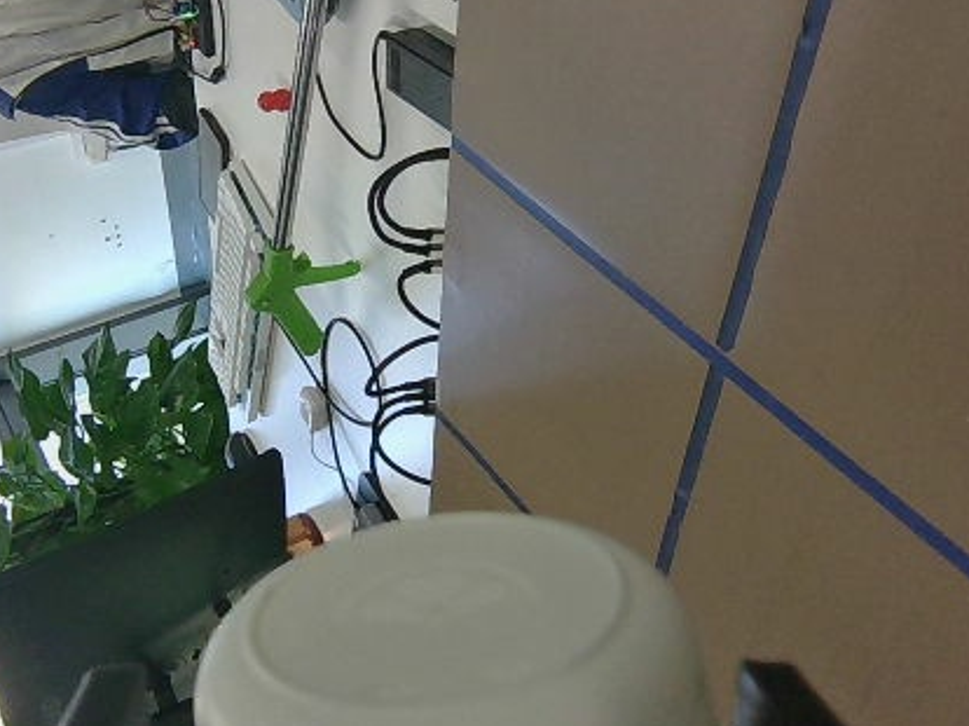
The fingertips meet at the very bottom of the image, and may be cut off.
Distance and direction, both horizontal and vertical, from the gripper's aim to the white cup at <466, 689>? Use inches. Right by 0.1 inches, then up by 0.6 inches
